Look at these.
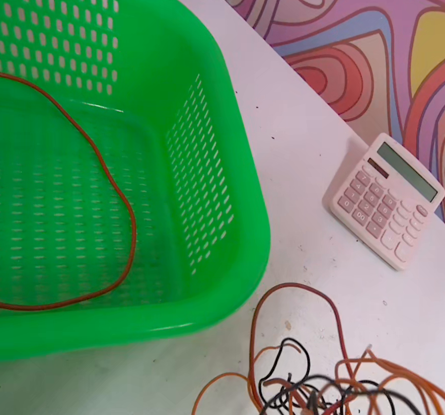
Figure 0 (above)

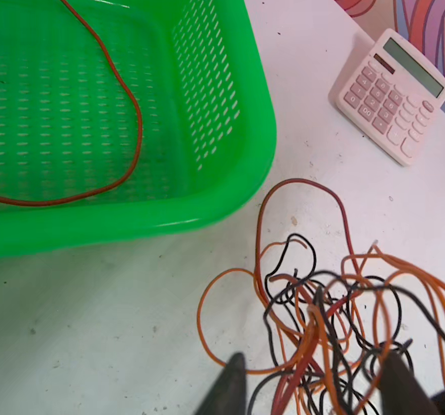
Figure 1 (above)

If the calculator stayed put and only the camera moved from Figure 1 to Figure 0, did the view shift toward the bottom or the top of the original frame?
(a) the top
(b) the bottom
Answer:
a
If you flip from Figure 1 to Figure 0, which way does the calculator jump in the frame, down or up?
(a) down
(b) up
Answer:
a
